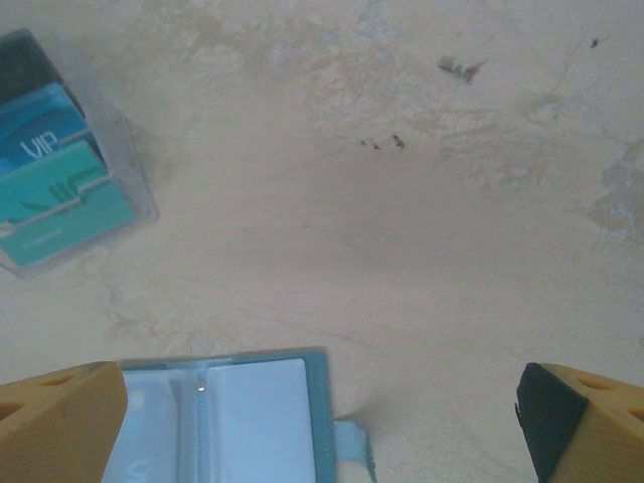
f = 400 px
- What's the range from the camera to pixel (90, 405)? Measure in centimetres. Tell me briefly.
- Somewhere near 8.2 centimeters.
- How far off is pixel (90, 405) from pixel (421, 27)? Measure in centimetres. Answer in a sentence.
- My estimate is 32.3 centimeters.
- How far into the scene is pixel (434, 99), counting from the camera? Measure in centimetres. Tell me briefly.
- About 28.7 centimeters from the camera.
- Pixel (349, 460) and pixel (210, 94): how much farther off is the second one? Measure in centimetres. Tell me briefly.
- Close to 7.4 centimeters.
